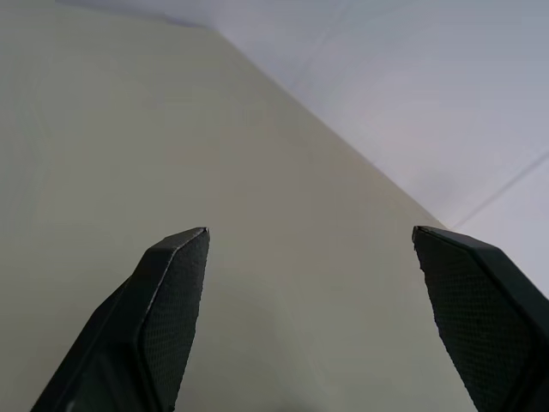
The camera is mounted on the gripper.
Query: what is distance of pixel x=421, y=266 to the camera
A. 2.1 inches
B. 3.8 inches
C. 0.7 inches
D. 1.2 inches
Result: B.
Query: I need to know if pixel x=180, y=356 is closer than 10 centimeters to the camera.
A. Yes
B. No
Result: A.
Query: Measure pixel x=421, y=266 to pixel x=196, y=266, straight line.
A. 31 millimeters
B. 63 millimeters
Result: B.
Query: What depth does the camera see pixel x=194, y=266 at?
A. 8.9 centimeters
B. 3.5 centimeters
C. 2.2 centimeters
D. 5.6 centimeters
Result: A.
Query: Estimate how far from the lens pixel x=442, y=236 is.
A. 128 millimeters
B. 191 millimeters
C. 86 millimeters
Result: C.
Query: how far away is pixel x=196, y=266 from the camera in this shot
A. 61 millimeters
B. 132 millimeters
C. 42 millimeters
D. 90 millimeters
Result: D.
